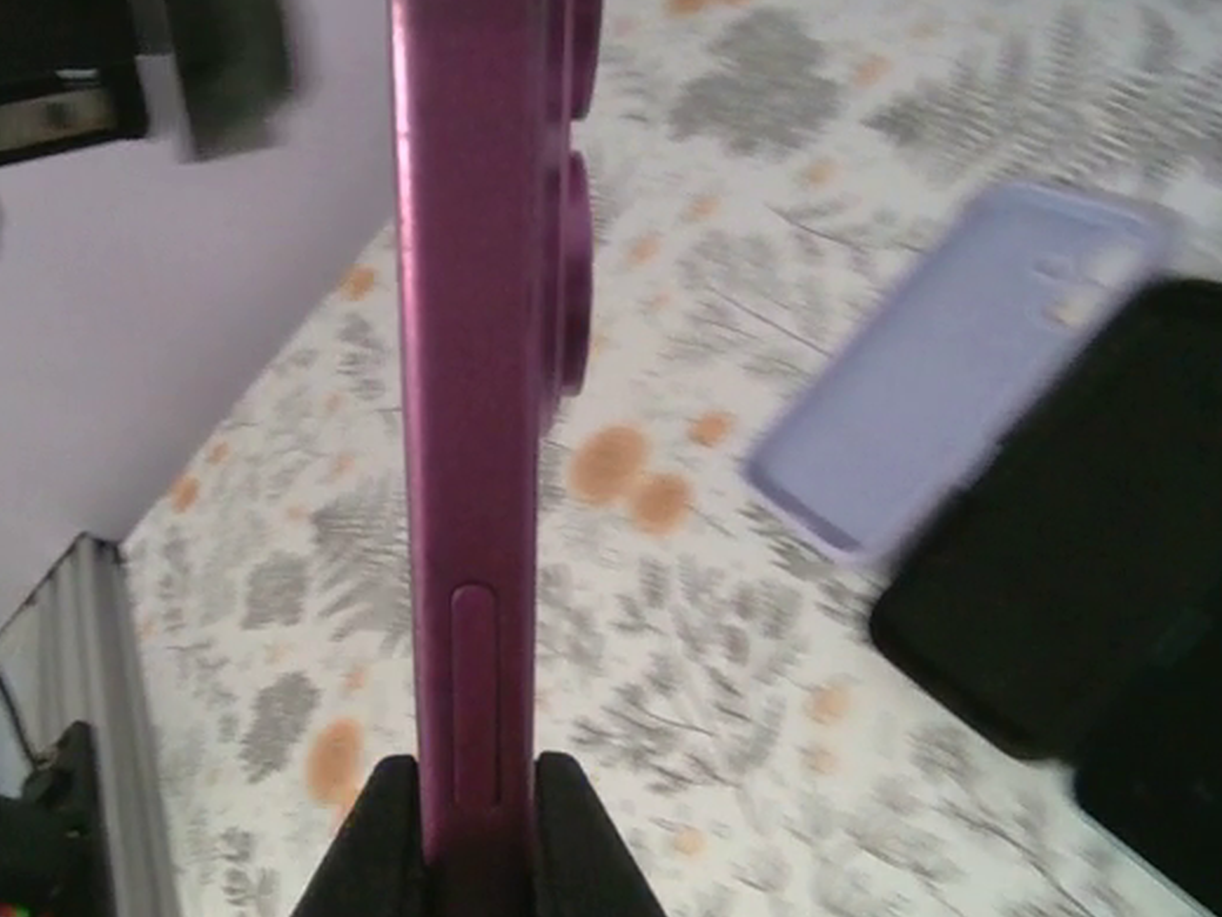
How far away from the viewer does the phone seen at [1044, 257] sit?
Approximately 35.7 centimetres.
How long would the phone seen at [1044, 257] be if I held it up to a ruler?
That's around 15.7 centimetres.
